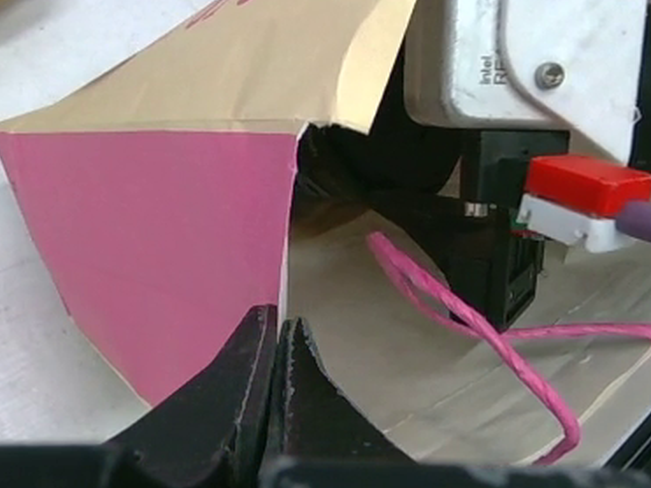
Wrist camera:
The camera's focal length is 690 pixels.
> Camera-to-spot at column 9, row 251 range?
about 37.7 centimetres
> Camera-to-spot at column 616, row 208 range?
about 13.2 centimetres
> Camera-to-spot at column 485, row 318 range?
about 20.6 centimetres
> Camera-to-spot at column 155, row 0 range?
about 48.6 centimetres
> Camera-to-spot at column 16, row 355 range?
about 35.9 centimetres
